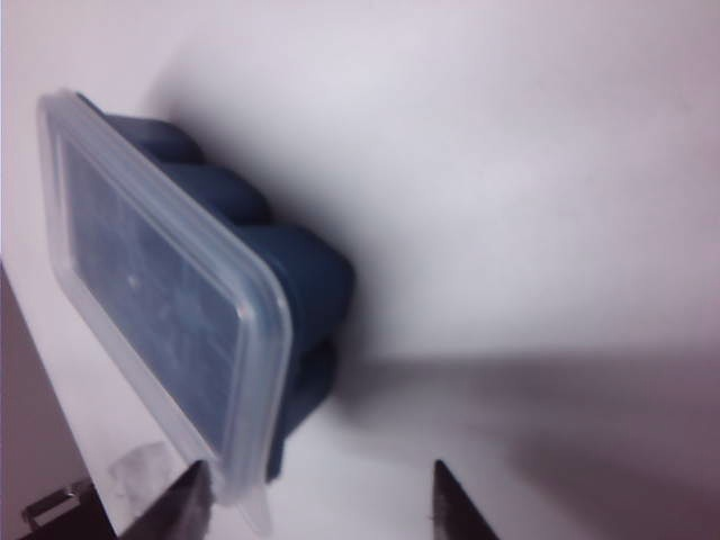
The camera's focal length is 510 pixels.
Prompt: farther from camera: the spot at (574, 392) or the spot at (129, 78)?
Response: The spot at (129, 78)

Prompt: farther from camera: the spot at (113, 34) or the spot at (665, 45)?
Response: The spot at (113, 34)

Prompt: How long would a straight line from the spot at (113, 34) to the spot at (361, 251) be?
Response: About 0.132 meters

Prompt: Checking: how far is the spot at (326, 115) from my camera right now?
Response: About 0.117 meters

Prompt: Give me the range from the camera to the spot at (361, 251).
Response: About 0.122 meters

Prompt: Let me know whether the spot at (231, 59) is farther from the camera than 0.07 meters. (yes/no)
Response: Yes

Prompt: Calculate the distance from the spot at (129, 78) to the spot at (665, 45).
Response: About 0.172 meters

